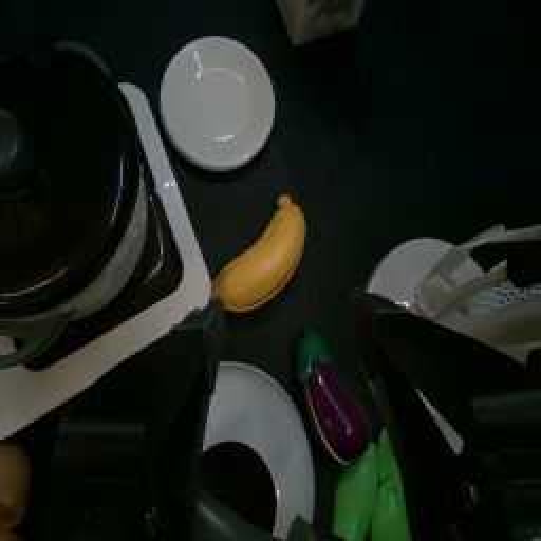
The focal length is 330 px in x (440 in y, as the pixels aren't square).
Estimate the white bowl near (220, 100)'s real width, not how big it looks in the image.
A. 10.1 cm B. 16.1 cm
A. 10.1 cm

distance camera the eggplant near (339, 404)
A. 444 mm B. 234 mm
B. 234 mm

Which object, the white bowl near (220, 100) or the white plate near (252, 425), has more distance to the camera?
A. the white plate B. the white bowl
B. the white bowl

